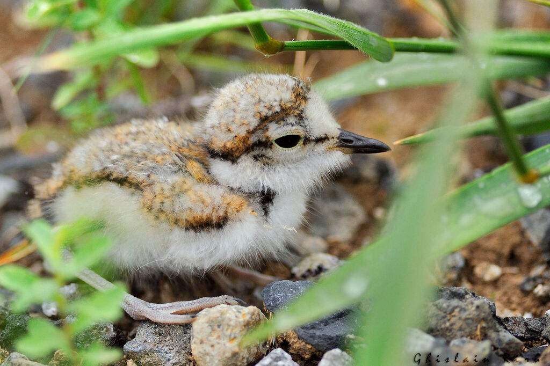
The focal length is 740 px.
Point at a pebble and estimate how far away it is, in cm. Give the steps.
Pixel: (469, 320)
Edges: (432, 302), (523, 344)
Span in pixels = sqrt((523 - 432)**2 + (344 - 302)**2) = 100 px
Actual span ~ 1.6 cm
Depth = focal length * actual span / span in pixels = 740 * 1.6 / 100 = 11.8 cm
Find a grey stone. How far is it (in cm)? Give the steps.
Pixel: (315, 329)
Edges: (266, 286), (345, 339)
Span in pixels = sqrt((345 - 266)**2 + (339 - 286)**2) = 95 px
Actual span ~ 1.6 cm
Depth = focal length * actual span / span in pixels = 740 * 1.6 / 95 = 12.5 cm
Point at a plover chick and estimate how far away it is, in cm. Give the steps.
Pixel: (203, 184)
Edges: (35, 214), (376, 140)
Span in pixels = sqrt((376 - 35)**2 + (214 - 140)**2) = 349 px
Actual span ~ 6.9 cm
Depth = focal length * actual span / span in pixels = 740 * 6.9 / 349 = 14.6 cm
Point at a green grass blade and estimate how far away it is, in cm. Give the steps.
Pixel: (204, 28)
Edges: (40, 61), (383, 39)
Span in pixels = sqrt((383 - 40)**2 + (61 - 39)**2) = 344 px
Actual span ~ 5.7 cm
Depth = focal length * actual span / span in pixels = 740 * 5.7 / 344 = 12.3 cm
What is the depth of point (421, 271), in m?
0.095
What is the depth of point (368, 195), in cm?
19.1
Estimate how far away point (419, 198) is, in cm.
9.7
